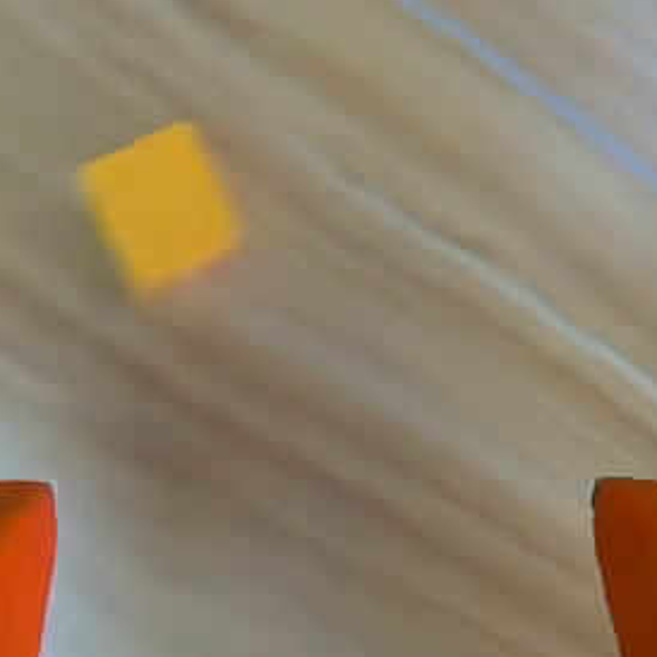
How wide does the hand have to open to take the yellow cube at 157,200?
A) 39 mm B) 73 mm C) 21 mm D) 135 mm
A)
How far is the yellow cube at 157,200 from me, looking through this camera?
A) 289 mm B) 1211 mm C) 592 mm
A)
